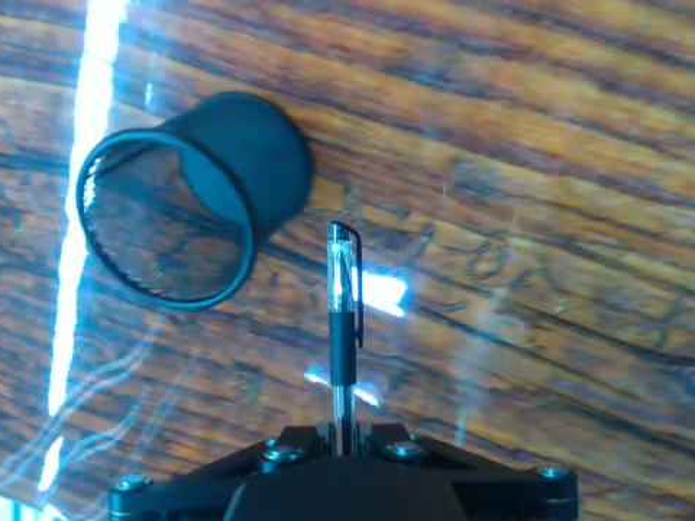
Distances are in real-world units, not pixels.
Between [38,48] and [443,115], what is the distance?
242 mm

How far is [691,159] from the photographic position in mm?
320

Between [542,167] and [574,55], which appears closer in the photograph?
[574,55]

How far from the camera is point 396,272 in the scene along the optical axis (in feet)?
1.280

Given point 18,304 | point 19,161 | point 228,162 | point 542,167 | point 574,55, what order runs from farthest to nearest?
point 18,304 > point 19,161 > point 542,167 > point 574,55 > point 228,162

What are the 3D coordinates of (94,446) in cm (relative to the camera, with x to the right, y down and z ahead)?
(-20.1, 14.8, 52.7)

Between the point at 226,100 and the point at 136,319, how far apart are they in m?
0.182

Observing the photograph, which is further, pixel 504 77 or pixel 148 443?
pixel 148 443

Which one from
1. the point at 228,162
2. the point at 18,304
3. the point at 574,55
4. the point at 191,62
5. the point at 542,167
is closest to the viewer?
the point at 228,162

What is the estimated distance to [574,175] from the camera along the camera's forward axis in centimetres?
33.8

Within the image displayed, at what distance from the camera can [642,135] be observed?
0.321 m

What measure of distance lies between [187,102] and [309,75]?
7.6 cm

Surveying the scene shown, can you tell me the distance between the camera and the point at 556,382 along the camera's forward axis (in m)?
0.394

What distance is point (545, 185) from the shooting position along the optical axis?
1.130 feet

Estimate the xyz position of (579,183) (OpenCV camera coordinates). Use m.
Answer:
(0.121, -0.040, 0.339)

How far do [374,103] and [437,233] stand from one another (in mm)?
82

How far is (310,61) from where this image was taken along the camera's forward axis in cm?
34.9

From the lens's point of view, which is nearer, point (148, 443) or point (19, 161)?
point (19, 161)

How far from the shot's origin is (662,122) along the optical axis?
31.6cm

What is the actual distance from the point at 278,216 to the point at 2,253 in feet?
0.755

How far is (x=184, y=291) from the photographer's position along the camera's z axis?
437 mm

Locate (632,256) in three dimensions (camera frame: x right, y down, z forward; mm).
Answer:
(152, -2, 349)

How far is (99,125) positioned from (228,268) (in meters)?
0.117
